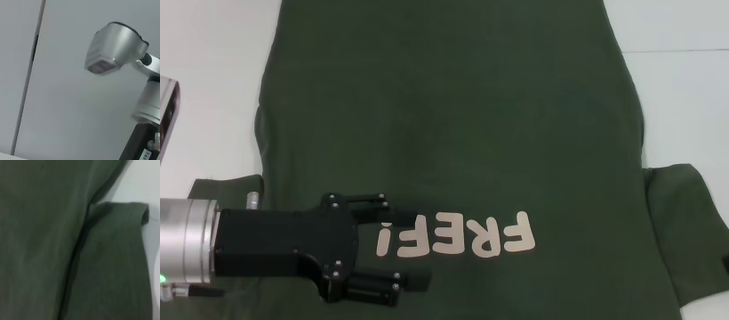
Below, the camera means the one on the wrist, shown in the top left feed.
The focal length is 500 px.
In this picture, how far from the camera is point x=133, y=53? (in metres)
0.51 m.
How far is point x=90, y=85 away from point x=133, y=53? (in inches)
12 in.
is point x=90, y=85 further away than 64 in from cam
No.
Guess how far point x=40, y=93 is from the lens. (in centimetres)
81 cm.
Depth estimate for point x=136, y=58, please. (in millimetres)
515 mm.
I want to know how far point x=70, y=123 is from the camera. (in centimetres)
81 cm.
